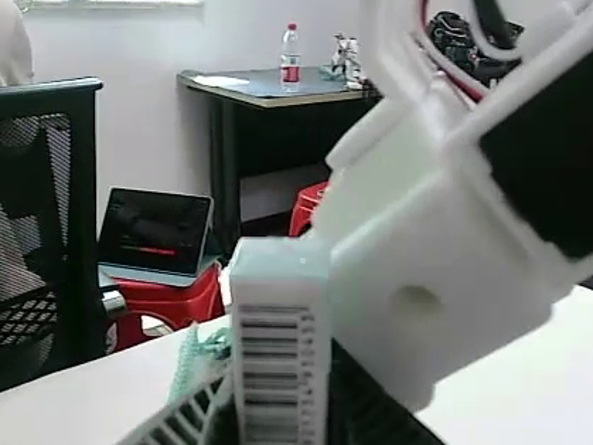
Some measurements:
[request] What distance is the pale block at (278, 393) from the camera at? Roughly is fine.
[reply] 0.11 m
[request] How far does point (77, 167) lie from the point of view of this shot? Roughly is fine.
[reply] 0.76 m
[request] how far between point (163, 7) and point (88, 411)
Roughly is fine.
[reply] 2.27 m
[request] the depth at point (575, 379)? Roughly is fine.
[reply] 0.54 m
[request] I need to know which of point (254, 179) and point (88, 411) is farther from the camera.
[reply] point (254, 179)
[request] Let me know the depth of point (14, 272). Roughly is fine.
[reply] 0.75 m
[request] What's the as-the-crow-flies distance from point (254, 179) to the pale block at (278, 393)? Roughly is fine.
[reply] 2.53 m
[request] how far is it point (77, 167) to point (14, 272)
Roughly is fine.
[reply] 0.14 m
